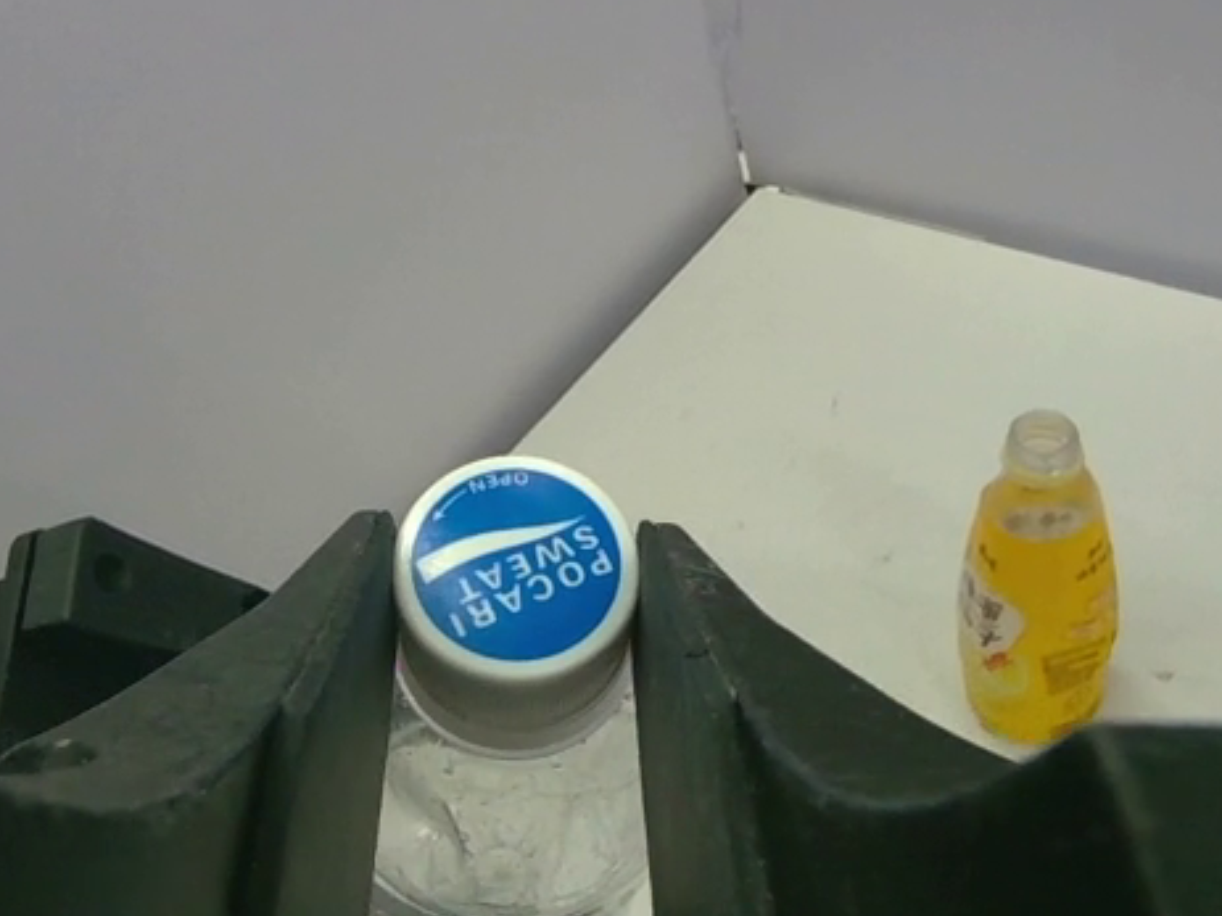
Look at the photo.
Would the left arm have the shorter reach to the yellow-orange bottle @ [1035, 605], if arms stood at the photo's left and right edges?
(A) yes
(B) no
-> (B) no
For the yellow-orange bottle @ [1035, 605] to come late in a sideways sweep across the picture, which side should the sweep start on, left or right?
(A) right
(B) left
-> (B) left
